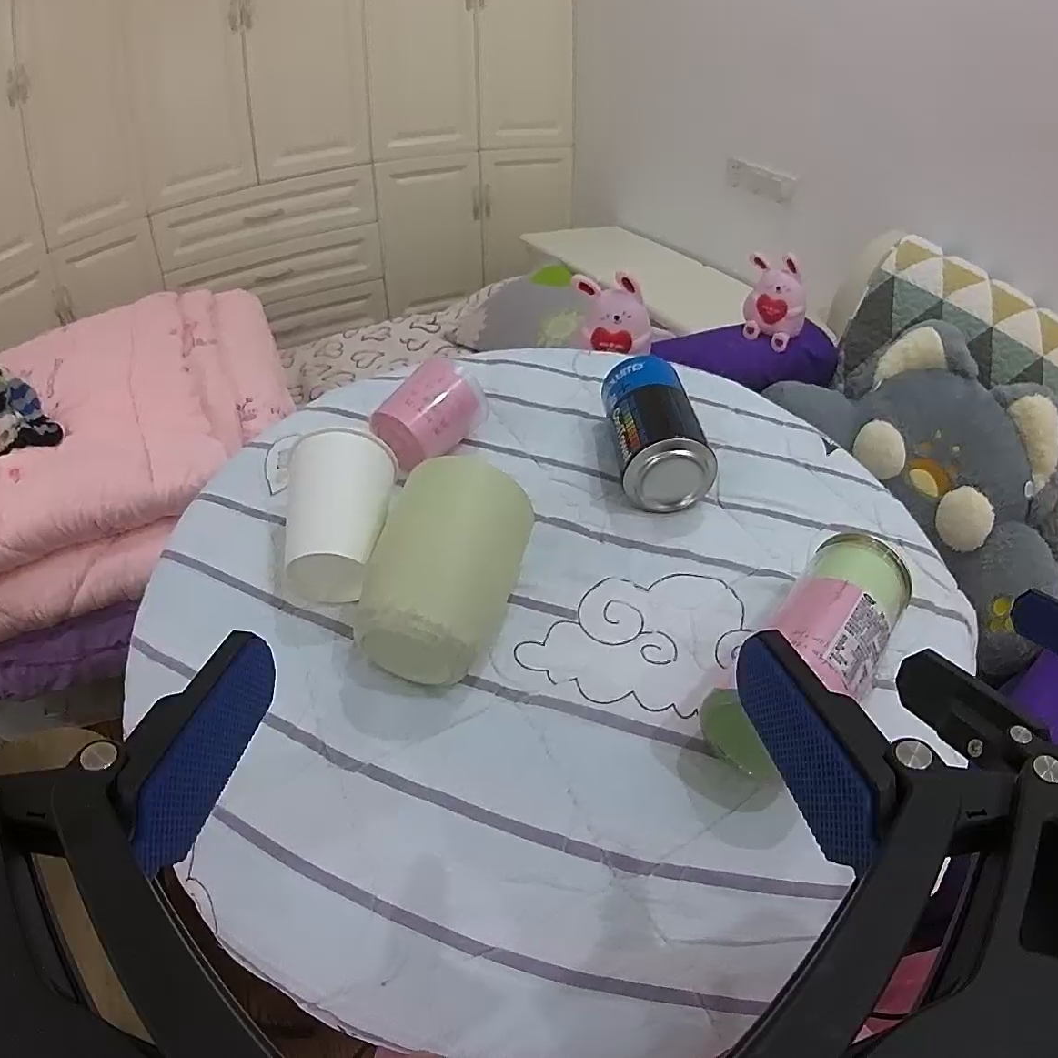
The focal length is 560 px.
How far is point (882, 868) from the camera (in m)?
0.043
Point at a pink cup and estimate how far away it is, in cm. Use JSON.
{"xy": [435, 407], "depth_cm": 38.8}
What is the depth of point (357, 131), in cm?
158.4
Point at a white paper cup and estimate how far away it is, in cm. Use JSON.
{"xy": [344, 472], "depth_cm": 31.4}
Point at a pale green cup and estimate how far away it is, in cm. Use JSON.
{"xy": [440, 579], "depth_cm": 25.5}
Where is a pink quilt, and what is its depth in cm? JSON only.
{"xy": [71, 513], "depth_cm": 62.0}
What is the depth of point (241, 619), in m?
0.301
